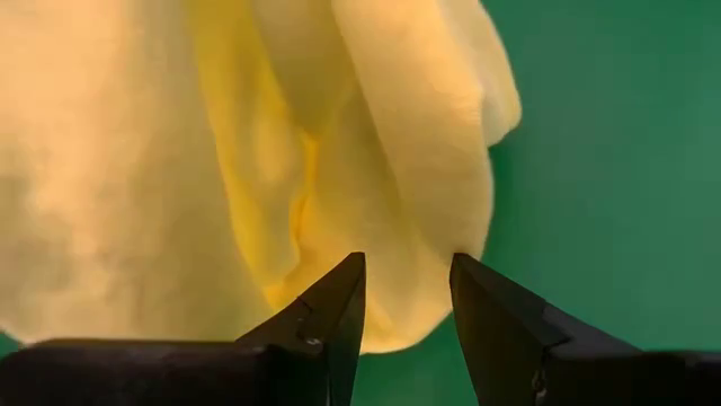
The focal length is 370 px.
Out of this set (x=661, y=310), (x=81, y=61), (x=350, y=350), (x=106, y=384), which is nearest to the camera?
(x=106, y=384)

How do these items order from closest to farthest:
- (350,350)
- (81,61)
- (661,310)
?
(350,350) → (81,61) → (661,310)

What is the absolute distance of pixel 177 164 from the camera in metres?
0.123

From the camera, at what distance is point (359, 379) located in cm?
17.5

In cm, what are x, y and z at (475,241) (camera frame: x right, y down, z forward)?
(3.6, 1.1, 11.6)

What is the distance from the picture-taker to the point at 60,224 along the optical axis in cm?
11.7

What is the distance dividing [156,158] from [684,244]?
20.7 cm

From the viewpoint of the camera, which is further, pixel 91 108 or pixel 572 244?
pixel 572 244

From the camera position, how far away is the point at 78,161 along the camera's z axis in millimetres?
116

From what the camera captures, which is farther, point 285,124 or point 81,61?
point 285,124

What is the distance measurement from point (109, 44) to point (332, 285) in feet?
0.344

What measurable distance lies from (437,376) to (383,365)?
26mm

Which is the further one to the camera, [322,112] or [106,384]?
[322,112]

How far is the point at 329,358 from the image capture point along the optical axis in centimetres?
6.0

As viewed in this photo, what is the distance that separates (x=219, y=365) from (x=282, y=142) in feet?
0.436

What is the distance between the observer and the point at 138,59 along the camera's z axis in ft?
0.378

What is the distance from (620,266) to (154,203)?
0.602 feet

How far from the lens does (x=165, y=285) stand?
0.124m

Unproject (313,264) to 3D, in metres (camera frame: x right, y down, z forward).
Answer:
(-0.022, 0.026, 0.164)

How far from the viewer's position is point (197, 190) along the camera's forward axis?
0.129 meters

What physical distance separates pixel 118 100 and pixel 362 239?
9.9 cm

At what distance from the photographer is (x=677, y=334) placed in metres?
0.139

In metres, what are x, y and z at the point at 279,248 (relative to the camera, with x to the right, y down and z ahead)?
(-0.037, 0.019, 0.162)
